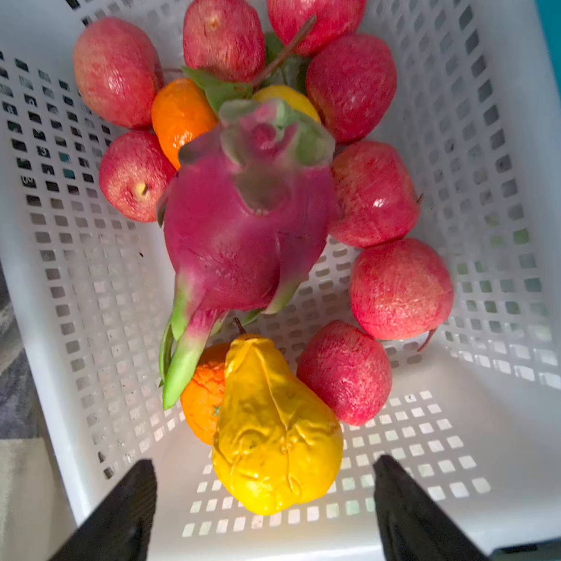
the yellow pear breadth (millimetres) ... 60
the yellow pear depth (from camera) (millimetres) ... 150
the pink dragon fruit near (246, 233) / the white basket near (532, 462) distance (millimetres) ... 167
